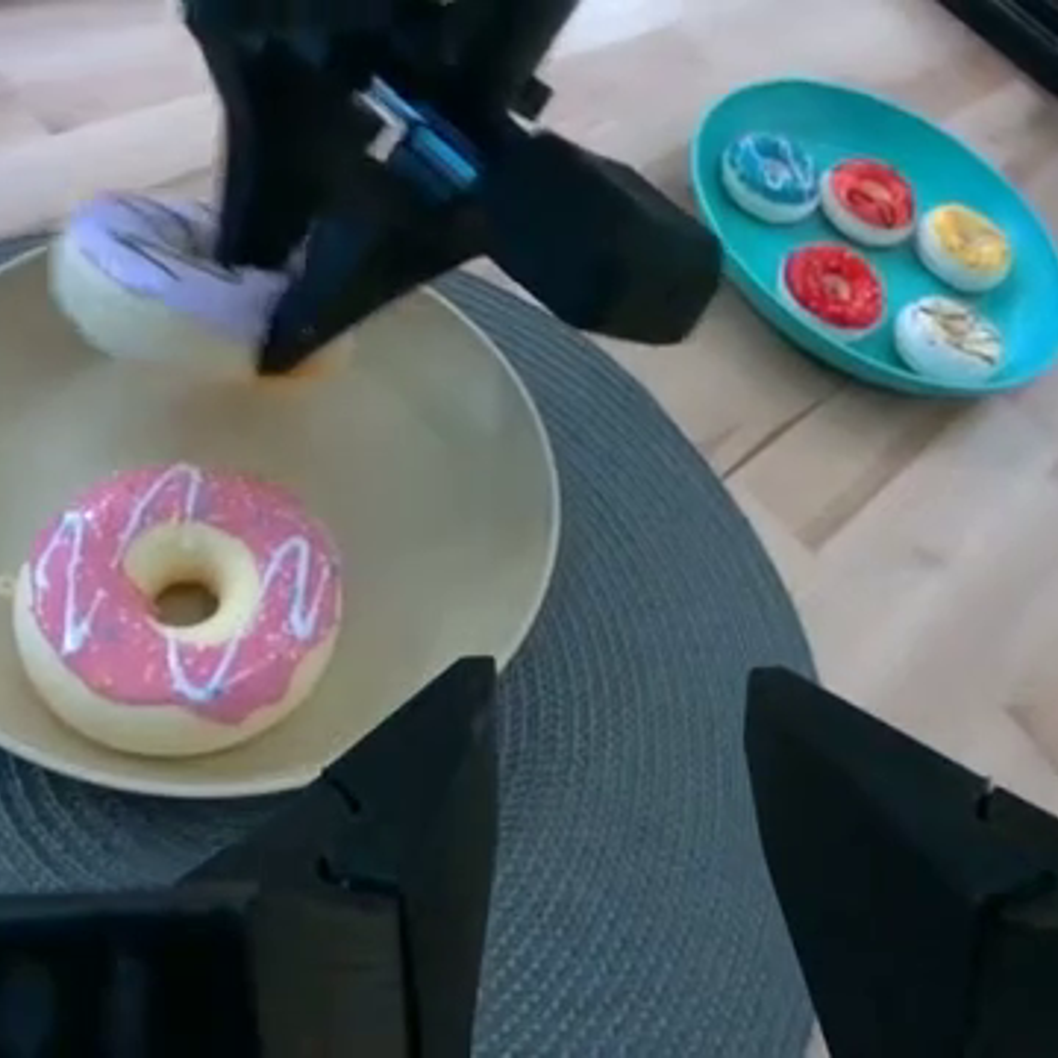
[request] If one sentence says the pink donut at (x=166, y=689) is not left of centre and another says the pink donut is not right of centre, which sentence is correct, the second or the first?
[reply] the second
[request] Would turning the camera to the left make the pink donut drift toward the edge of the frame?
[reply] no
